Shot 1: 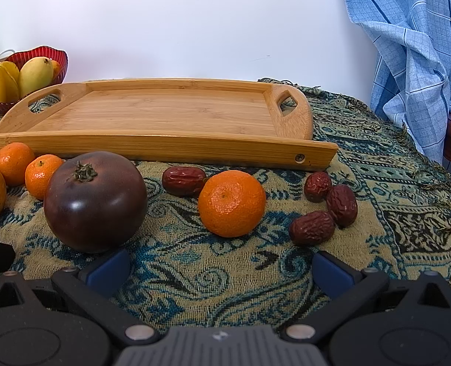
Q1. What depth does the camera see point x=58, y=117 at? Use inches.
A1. 12.2in

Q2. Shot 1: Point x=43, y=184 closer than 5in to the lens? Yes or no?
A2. no

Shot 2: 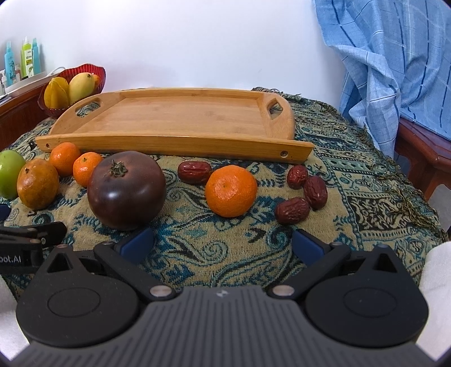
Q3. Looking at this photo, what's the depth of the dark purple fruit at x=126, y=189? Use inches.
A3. 5.1in

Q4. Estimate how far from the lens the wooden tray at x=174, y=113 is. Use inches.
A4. 12.6in

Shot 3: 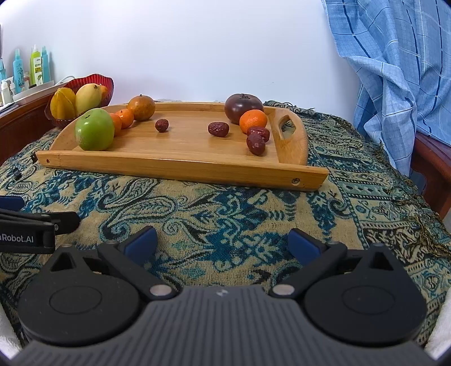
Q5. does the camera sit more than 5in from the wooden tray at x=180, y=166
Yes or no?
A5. yes

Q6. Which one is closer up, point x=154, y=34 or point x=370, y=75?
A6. point x=370, y=75

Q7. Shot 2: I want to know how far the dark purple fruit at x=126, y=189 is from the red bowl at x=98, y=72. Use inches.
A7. 22.3in

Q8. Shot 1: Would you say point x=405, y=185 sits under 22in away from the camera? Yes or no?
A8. yes

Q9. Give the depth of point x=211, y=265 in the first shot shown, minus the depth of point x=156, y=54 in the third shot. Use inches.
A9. -16.8in

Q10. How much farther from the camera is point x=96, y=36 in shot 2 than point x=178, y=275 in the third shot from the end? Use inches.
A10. 14.9in

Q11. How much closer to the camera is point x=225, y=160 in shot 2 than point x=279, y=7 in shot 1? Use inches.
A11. 13.6in

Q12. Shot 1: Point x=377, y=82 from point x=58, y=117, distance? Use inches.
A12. 27.1in

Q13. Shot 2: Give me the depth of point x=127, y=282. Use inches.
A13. 2.4in

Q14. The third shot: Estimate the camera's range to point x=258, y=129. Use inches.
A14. 10.4in

